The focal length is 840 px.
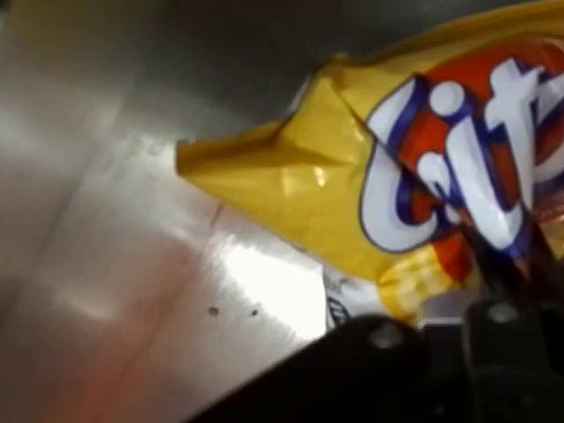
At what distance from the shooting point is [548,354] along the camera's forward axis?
0.114m

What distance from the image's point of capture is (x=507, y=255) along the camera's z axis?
0.144 m

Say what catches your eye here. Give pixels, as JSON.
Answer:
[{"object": "orange packet", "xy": [319, 178]}]

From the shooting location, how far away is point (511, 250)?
144mm

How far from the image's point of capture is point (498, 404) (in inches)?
3.84

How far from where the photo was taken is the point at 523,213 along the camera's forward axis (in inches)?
5.67

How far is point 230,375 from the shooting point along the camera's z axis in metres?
0.195
